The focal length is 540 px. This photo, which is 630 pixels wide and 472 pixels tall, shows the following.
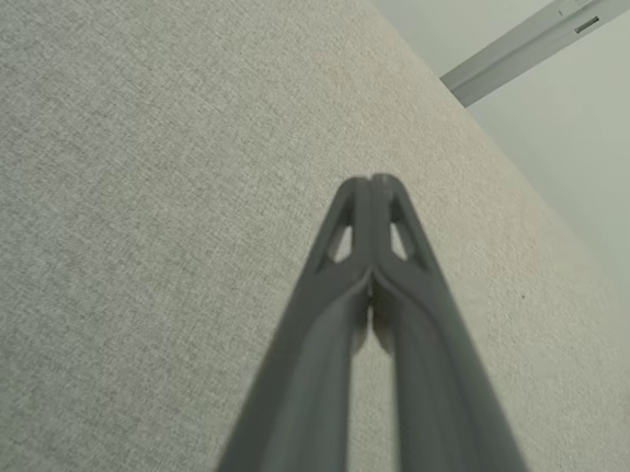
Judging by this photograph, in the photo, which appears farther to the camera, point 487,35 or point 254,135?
point 487,35

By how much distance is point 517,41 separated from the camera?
761 millimetres

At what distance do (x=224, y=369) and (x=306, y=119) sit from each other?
0.144 meters

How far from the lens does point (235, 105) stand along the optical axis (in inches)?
10.20

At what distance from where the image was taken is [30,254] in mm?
178

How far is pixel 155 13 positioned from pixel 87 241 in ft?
0.390

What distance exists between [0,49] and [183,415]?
14.5 centimetres

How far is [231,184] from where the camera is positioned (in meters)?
0.240

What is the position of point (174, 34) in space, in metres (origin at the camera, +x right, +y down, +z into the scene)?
(-0.066, -0.096, 0.249)

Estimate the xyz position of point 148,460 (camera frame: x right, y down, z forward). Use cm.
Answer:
(-5.4, 7.3, 18.8)

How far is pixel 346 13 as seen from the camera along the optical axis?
0.396 metres

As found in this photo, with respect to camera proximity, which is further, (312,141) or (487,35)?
(487,35)

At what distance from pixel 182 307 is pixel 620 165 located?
0.892 meters

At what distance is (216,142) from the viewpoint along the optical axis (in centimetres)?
24.2

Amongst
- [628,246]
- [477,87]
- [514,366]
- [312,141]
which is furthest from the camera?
[628,246]

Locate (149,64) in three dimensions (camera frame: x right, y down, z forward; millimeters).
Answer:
(-72, -76, 232)

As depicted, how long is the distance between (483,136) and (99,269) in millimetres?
414

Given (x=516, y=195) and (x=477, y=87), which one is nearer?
(x=516, y=195)

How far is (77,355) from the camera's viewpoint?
181 millimetres

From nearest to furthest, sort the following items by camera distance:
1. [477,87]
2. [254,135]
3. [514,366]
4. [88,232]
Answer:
[88,232]
[254,135]
[514,366]
[477,87]

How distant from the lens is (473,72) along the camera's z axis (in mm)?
813

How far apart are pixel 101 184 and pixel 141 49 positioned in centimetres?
7.0

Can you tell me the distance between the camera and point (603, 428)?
41.2cm
